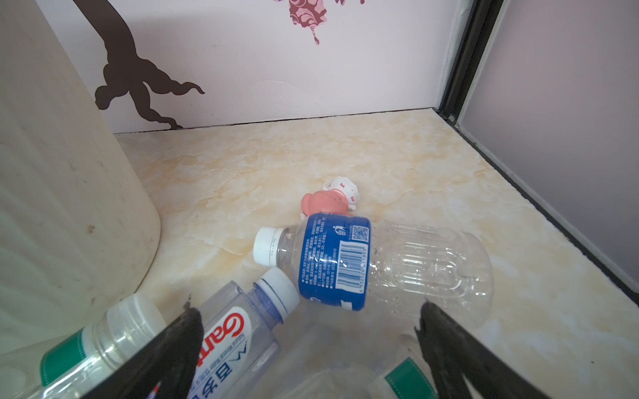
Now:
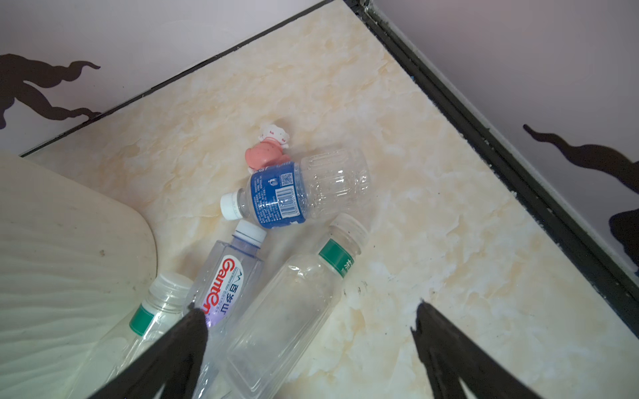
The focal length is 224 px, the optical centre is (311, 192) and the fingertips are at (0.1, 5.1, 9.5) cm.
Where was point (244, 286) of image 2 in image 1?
[239, 378]
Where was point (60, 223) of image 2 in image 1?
[75, 167]
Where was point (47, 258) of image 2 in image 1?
[25, 192]
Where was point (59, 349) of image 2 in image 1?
out of view
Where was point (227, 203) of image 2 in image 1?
[265, 238]
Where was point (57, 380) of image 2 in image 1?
out of view
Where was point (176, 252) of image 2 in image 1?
[171, 279]
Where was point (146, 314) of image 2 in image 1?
[77, 351]
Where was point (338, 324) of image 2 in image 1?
out of view
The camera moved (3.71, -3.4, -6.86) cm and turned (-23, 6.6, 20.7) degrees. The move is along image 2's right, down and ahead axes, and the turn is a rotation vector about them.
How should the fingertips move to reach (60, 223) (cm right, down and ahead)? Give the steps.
In image 1: (75, 167)
Lens distortion: small
Corrected for the turn = (75, 167) rotated by (23, -6.6, -20.7) degrees = (-12, 173)
Parallax in x = -12 - 60 = -72 px
Pixels from centre = -12 - 311 = -323 px
Depth = (focal length × move right - pixels from centre × move ahead) / parallax = (224 × 3.71 - (-323) × (-6.86)) / (-72) = (831.04 - 2215.78) / (-72) = -1384.74 / (-72) = 19.2 cm
Right of the camera = (x - centre x) × depth / focal length = (60 - 311) × 19.2 / 224 = -21.5 cm
Down from the camera = (y - centre y) × depth / focal length = (223 - 192) × 19.2 / 224 = 2.7 cm
Offset = (right, down, depth) - fingertips = (-21.5, 2.7, 19.2) - (0.1, 5.1, 9.5) = (-21.6, -2.4, 9.7) cm
Between the fingers? no
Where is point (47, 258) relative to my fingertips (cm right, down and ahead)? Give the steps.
In image 1: (25, 192)
Lens distortion: small
Corrected for the turn = (25, 192) rotated by (23, -6.6, -20.7) degrees = (-43, 219)
Parallax in x = -43 - 47 = -90 px
Pixels from centre = -43 - 311 = -354 px
Depth = (focal length × move right - pixels from centre × move ahead) / parallax = (224 × 3.71 - (-354) × (-6.86)) / (-90) = (831.04 - 2428.44) / (-90) = -1597.4 / (-90) = 17.7 cm
Right of the camera ≈ -21.0 cm
Down from the camera ≈ 5.0 cm
Offset = (right, down, depth) - fingertips = (-21.0, 5.0, 17.7) - (0.1, 5.1, 9.5) = (-21.1, -0.1, 8.2) cm
Between the fingers? no
